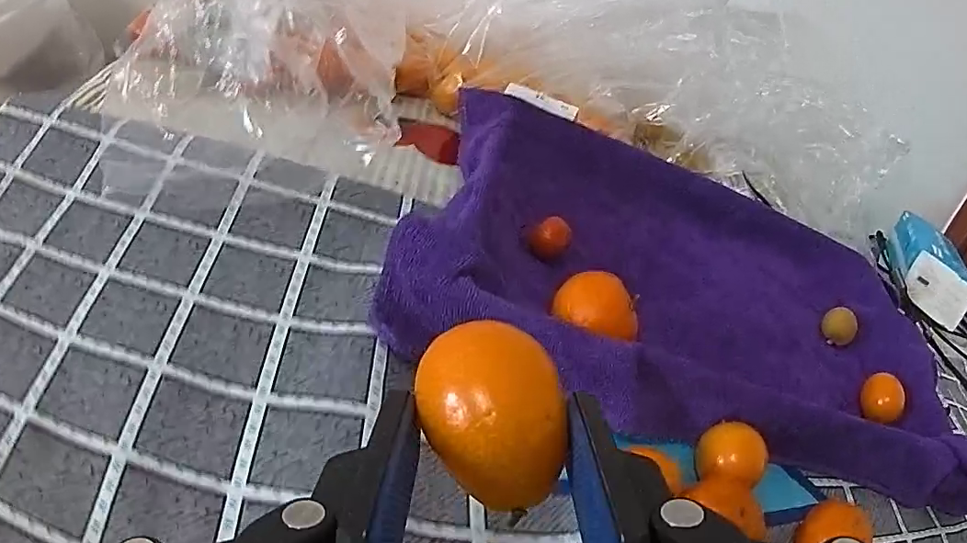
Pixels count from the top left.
To protect a centred gripper from the grey checked bed cover at (85, 343), on which side should a bumper pad go, left or right?
(a) right
(b) left
Answer: b
Suppose you stand behind the camera facing the same way. Which shoulder, left or right, is the grey checked bed cover at (85, 343) closer to?
(a) left
(b) right
Answer: a
